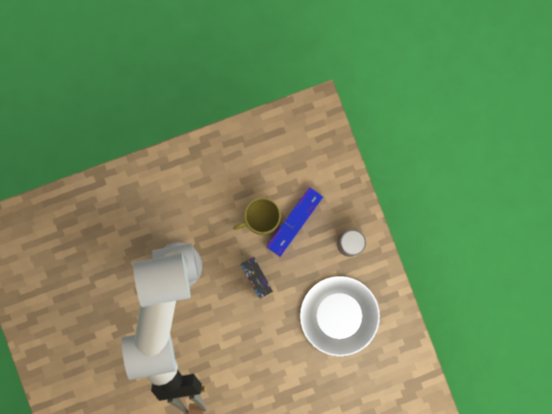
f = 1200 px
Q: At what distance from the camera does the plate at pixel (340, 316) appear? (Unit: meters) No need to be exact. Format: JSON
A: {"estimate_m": 3.1}
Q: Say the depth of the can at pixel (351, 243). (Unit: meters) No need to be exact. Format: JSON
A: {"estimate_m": 3.0}
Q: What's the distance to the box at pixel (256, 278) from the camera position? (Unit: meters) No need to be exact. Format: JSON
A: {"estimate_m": 3.0}
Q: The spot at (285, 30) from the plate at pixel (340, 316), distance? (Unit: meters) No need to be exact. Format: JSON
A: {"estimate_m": 1.3}
